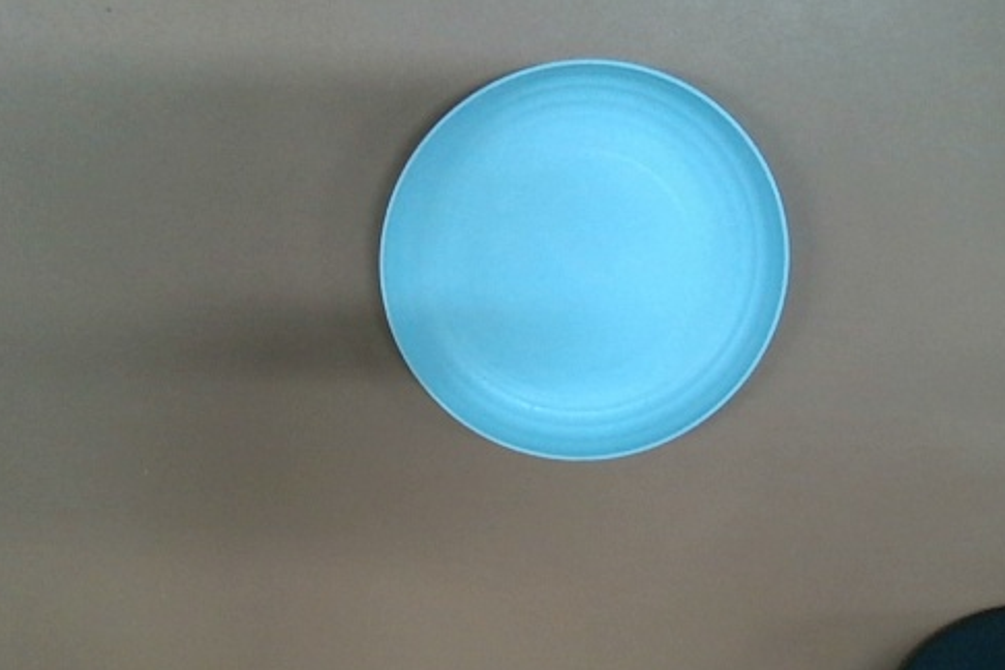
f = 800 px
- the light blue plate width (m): 0.201
